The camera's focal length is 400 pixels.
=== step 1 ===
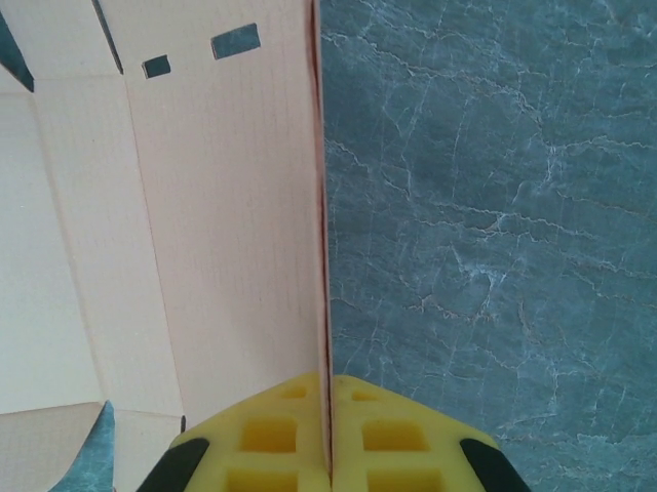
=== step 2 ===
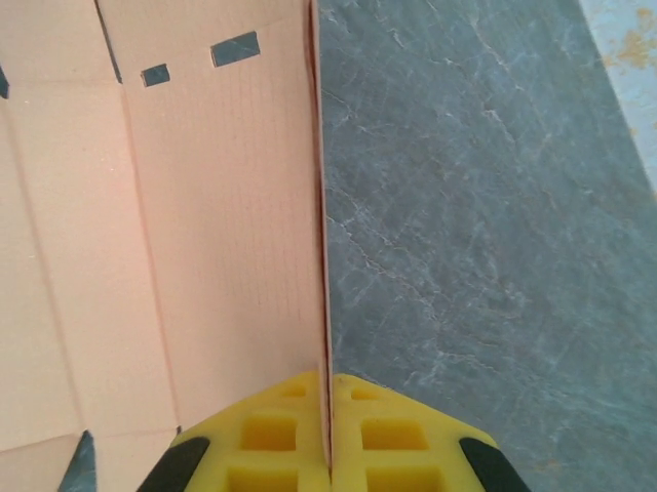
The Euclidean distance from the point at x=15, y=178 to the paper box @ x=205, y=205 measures seven centimetres.
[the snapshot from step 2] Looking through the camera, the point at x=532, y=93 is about thirty-two centimetres away.
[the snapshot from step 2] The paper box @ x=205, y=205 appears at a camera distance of sixteen centimetres.
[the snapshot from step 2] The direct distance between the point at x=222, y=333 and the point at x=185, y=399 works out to four centimetres.
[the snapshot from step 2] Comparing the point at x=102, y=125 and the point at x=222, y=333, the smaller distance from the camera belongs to the point at x=102, y=125.
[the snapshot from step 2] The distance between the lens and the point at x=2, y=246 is fifteen centimetres.
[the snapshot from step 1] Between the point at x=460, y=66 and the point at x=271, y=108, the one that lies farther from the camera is the point at x=460, y=66.
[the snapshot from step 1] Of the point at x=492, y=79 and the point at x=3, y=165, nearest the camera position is the point at x=3, y=165.
